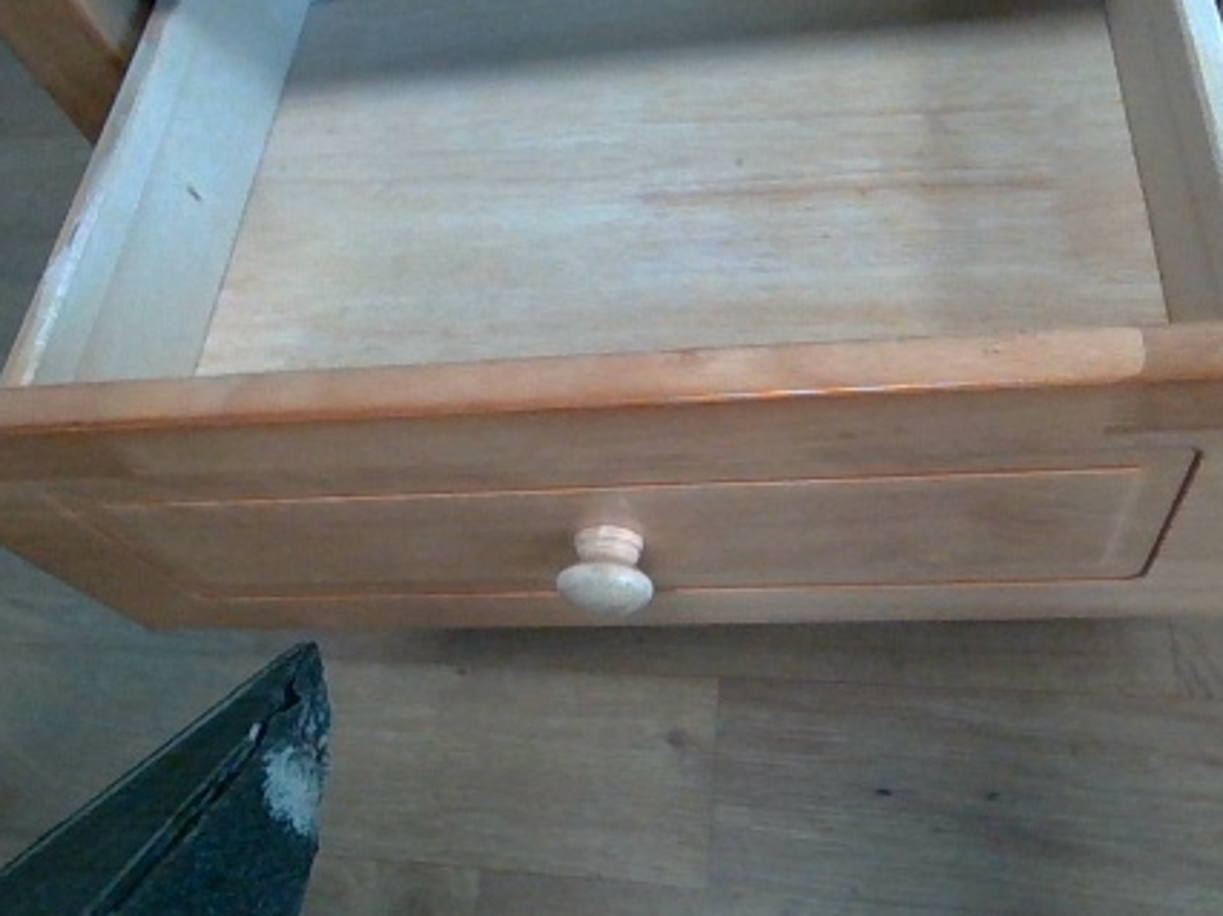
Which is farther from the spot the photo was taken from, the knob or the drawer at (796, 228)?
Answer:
drawer
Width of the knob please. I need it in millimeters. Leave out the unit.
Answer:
19
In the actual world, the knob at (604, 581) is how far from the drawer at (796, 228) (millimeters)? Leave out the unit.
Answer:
160
